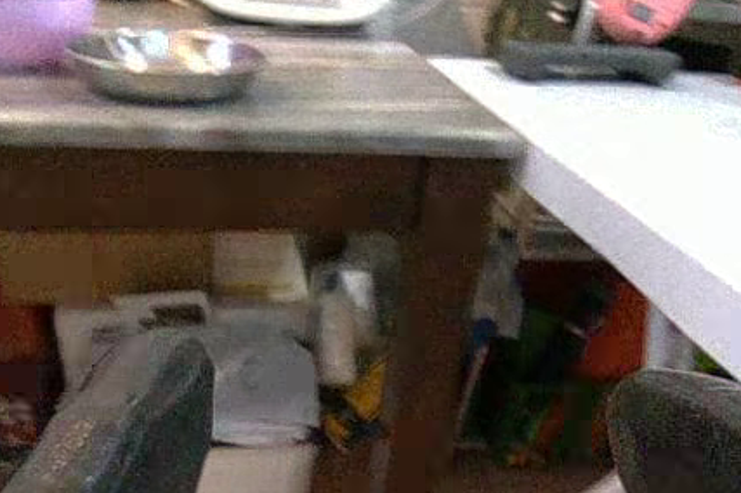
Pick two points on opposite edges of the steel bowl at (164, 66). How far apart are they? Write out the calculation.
True span ≈ 14.1 cm
Edges: (69, 62), (258, 70)
Apparent span = √((258 − 69)² + (70 − 62)²) = 189 px
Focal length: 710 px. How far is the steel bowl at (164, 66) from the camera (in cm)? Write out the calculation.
Distance from the camera = focal length × true span ÷ apparent span = 710 × 14.1 ÷ 189 = 53.0 cm
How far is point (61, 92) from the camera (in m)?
0.534
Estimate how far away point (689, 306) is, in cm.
38.5
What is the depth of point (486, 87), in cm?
71.9
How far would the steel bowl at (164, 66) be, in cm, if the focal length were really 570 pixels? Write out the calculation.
Distance from the camera = focal length × true span ÷ apparent span = 570 × 14.1 ÷ 189 = 42.5 cm
